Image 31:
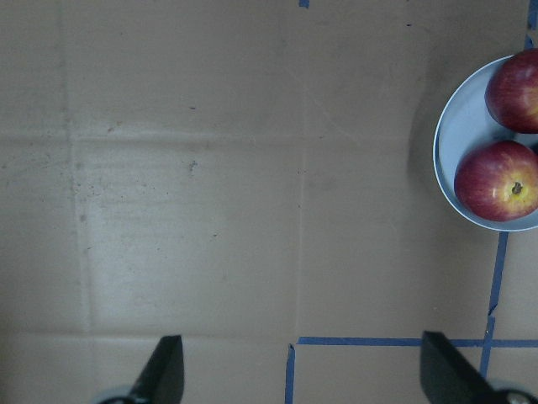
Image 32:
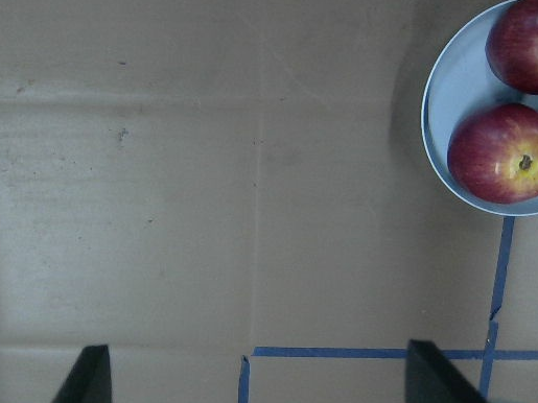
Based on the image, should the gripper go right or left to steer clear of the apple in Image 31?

left

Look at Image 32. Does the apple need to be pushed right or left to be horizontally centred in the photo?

left

